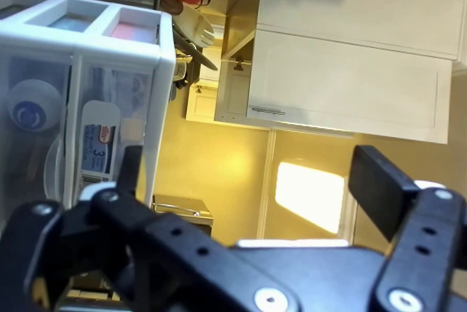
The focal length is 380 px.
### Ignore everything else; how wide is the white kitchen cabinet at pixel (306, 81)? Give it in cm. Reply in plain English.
The white kitchen cabinet at pixel (306, 81): about 39.6 centimeters.

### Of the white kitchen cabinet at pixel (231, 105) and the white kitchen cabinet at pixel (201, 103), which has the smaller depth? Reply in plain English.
The white kitchen cabinet at pixel (231, 105) is closer.

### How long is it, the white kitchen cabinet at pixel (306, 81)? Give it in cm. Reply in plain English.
close to 95.2 centimeters

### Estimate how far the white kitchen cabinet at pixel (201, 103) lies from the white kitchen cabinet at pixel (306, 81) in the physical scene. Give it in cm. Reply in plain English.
The distance is about 243.2 centimeters.

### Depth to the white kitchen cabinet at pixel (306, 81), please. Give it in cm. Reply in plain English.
It's 176.3 centimeters away.

